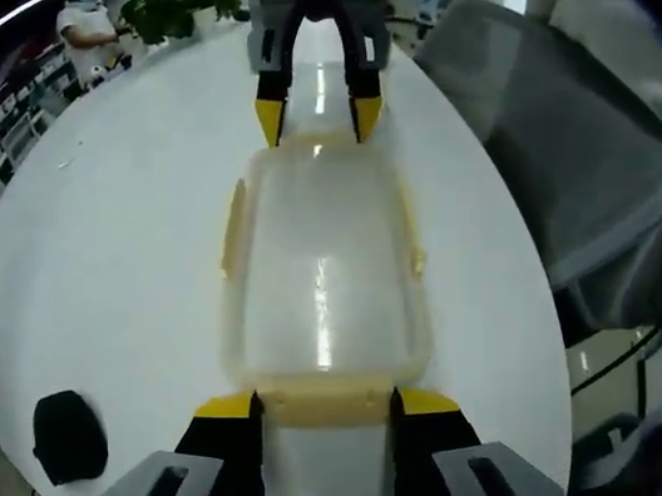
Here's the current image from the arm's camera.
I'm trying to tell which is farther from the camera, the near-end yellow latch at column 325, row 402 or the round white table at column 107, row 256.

The round white table

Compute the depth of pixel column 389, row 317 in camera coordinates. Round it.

14 cm

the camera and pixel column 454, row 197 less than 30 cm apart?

Yes

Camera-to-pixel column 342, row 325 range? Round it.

14 cm

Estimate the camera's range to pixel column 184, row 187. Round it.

20 cm

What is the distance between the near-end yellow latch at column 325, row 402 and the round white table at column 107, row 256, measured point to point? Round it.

20 cm

